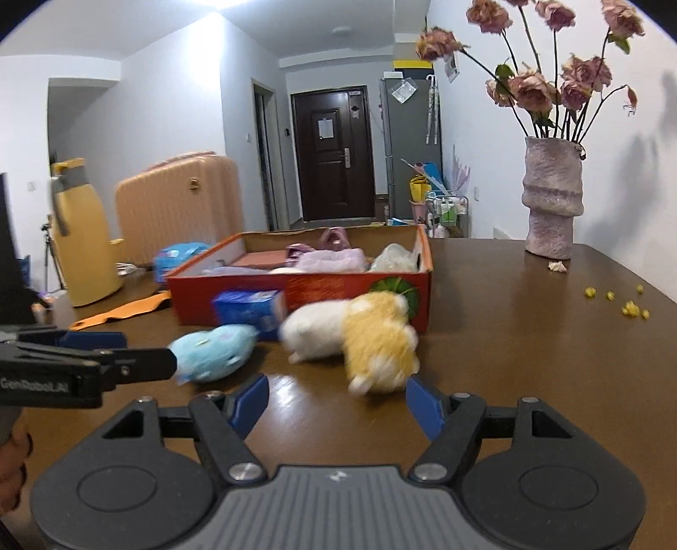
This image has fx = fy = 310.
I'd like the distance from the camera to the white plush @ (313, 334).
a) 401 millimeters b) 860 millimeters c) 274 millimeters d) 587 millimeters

c

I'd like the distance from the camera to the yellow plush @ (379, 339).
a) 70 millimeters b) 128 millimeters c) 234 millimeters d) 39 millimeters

c

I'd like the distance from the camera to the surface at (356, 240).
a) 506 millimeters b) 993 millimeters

a

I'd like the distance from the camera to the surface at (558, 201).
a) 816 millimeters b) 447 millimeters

b

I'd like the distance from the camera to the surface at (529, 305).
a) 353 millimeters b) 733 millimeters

a

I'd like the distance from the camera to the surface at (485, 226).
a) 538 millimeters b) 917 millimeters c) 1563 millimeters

c

